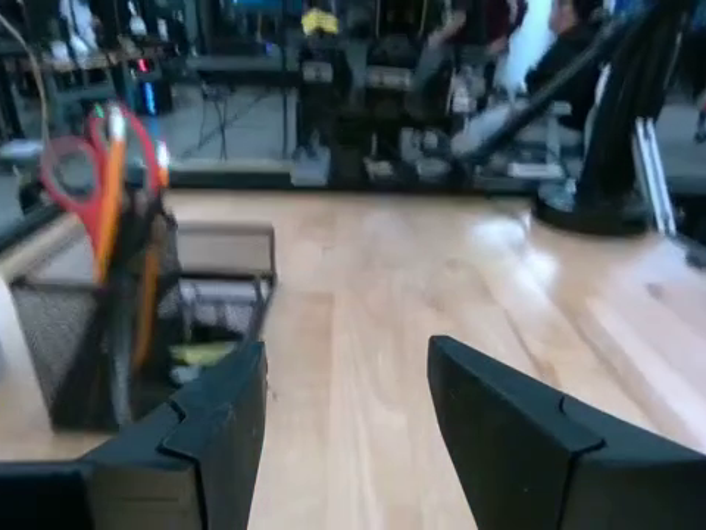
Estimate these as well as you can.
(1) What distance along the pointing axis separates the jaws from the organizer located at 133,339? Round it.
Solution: Something like 0.15 m.
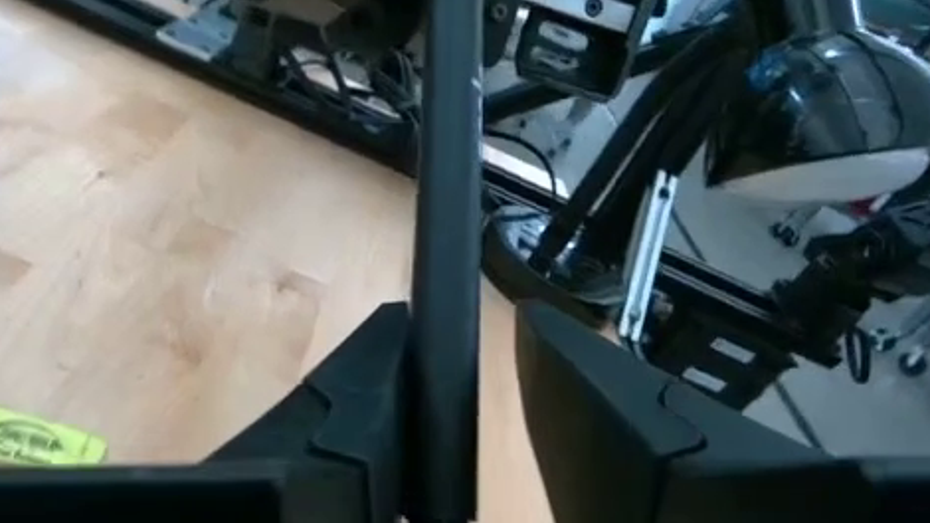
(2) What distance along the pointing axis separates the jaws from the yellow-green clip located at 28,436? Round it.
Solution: Something like 0.10 m.
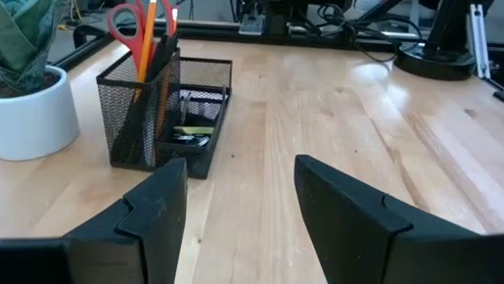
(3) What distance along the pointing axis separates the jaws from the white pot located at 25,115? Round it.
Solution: Something like 0.21 m.
